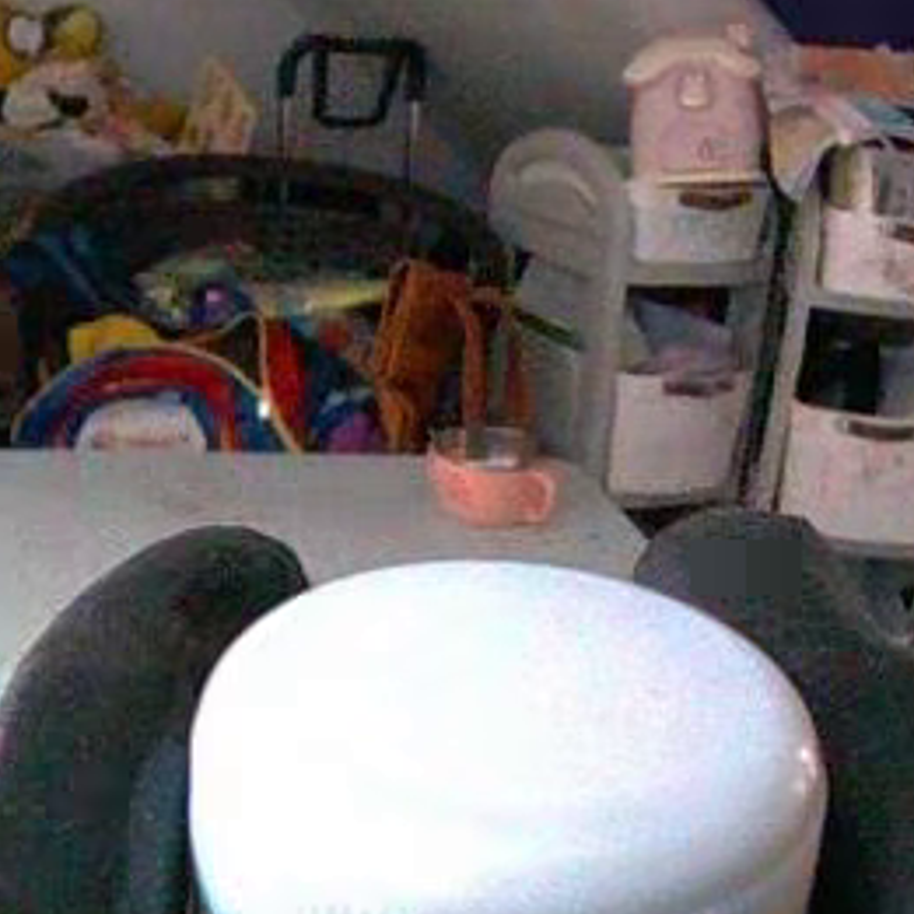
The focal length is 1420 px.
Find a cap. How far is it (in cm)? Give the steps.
Pixel: (502, 824)
Endpoints: (197, 891), (810, 891)
Size in the image = 810 - 197 = 613 px
True size: about 2.7 cm
Distance = focal length * true size / size in the image = 1420 * 2.7 / 613 = 6.3 cm
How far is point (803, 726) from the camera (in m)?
0.067
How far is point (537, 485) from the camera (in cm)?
125.6
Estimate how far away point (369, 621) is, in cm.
7.1
